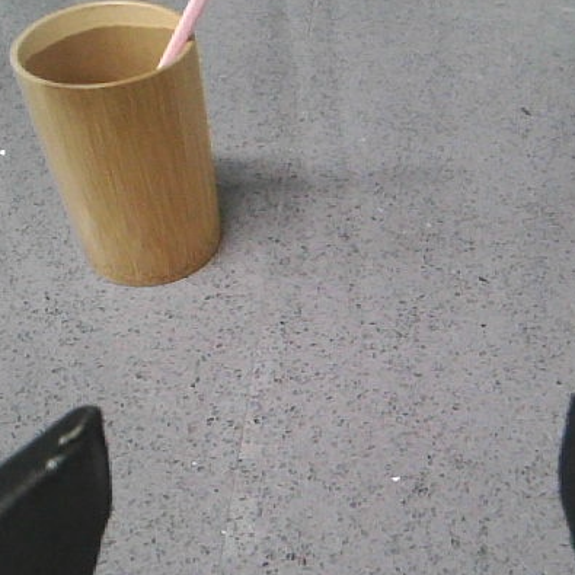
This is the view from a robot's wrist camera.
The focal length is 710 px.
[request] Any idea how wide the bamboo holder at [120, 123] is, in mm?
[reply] 78
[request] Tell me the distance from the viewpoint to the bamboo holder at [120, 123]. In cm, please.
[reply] 31.6
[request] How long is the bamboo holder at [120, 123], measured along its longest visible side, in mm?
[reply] 146
